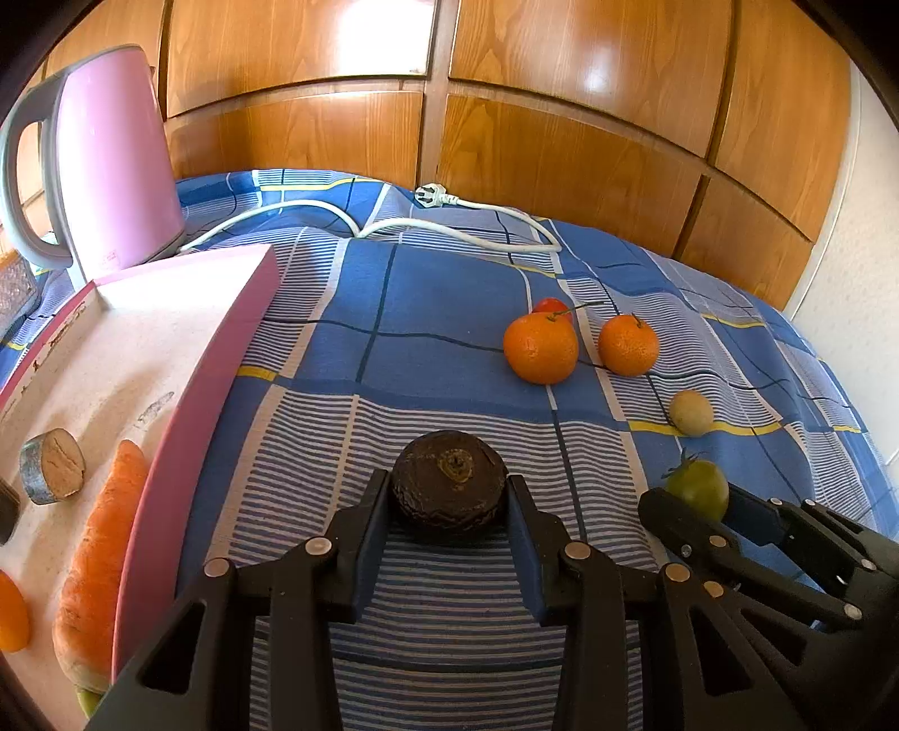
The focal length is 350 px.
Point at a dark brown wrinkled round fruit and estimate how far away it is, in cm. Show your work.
Position in the image: (448, 475)
Edge pixels: (392, 483), (503, 490)
Span in the image = sqrt((503 - 392)^2 + (490 - 483)^2) = 111 px
Real span ≈ 3.6 cm
Distance from the camera = focal length * real span / span in the image = 350 * 3.6 / 111 = 11.4 cm
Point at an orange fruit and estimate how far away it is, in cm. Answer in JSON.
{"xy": [625, 343], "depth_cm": 17.7}
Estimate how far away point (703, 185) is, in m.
0.33
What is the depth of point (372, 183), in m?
0.33
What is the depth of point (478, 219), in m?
0.30
